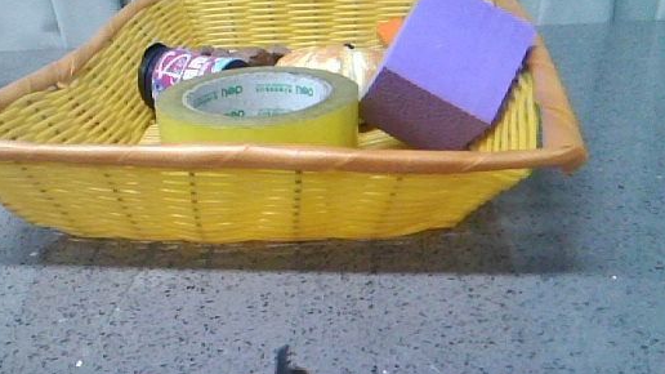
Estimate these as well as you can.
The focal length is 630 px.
Which of these two is further from the camera: the yellow basket, the tape? The tape is further away.
Can I get the width of the purple block, in m? Maybe 0.060 meters.
What depth does the camera see the purple block at, in m? About 0.310 meters from the camera.
How far do you reckon the purple block at pixel [437, 90] is from the yellow basket at pixel [128, 194], in m? Roughly 0.157 meters.
